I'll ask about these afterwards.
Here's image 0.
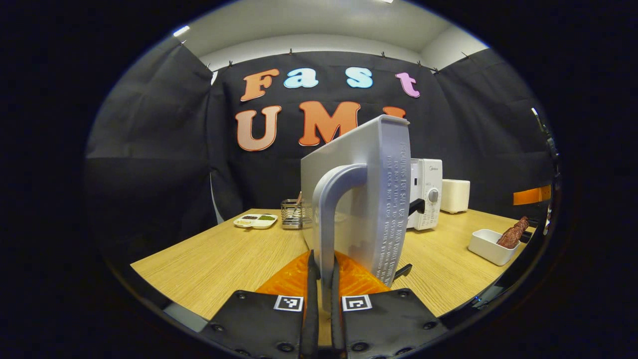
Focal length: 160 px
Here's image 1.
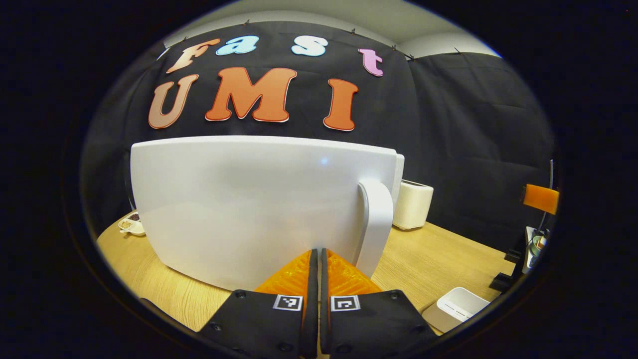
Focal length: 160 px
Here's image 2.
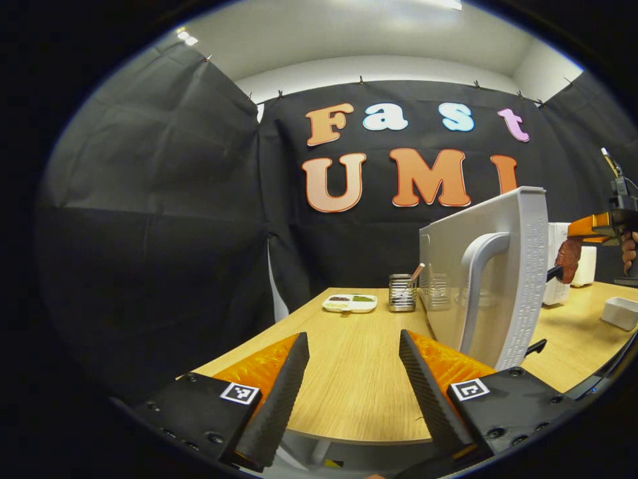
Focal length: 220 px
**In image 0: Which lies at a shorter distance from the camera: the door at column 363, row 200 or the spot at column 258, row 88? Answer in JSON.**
{"answer": "door at column 363, row 200"}

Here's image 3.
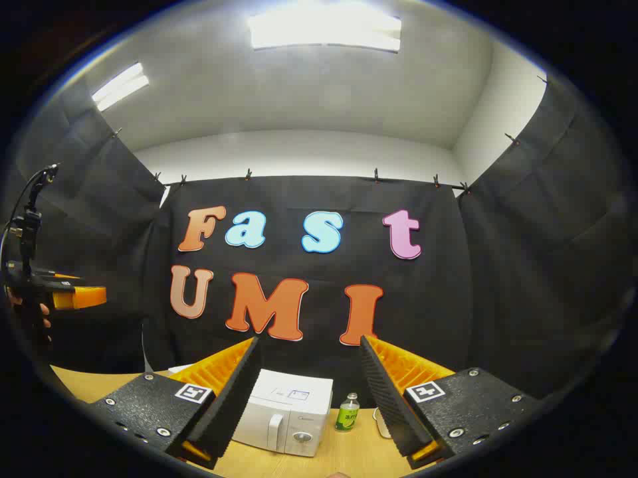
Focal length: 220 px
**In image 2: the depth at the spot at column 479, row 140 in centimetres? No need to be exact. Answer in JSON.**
{"answer_cm": 72}

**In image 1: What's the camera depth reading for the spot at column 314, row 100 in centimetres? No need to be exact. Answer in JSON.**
{"answer_cm": 63}

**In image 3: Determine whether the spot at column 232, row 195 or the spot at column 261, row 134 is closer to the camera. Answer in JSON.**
{"answer": "spot at column 232, row 195"}

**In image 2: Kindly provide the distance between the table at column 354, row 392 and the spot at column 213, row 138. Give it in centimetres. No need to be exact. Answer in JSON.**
{"answer_cm": 106}

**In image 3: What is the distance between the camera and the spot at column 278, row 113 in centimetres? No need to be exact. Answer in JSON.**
{"answer_cm": 205}

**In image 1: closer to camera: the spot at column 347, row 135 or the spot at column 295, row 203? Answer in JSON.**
{"answer": "spot at column 295, row 203"}

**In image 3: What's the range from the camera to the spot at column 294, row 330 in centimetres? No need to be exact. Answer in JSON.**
{"answer_cm": 77}

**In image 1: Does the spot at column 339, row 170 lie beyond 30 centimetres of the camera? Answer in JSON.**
{"answer": false}

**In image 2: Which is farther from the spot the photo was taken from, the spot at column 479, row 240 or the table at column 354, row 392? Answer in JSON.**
{"answer": "table at column 354, row 392"}

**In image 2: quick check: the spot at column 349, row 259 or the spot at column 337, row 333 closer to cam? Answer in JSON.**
{"answer": "spot at column 337, row 333"}

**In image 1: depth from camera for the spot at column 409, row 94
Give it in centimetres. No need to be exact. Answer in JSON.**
{"answer_cm": 66}

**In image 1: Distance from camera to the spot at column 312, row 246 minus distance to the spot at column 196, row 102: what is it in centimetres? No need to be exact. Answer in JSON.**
{"answer_cm": -31}

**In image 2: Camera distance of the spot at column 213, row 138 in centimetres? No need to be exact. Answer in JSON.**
{"answer_cm": 77}

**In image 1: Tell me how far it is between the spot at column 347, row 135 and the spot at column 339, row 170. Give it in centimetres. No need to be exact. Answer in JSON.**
{"answer_cm": 59}

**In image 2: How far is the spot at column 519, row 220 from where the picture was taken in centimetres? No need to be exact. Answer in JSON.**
{"answer_cm": 9}

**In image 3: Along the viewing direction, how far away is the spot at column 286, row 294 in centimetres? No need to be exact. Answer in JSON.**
{"answer_cm": 83}

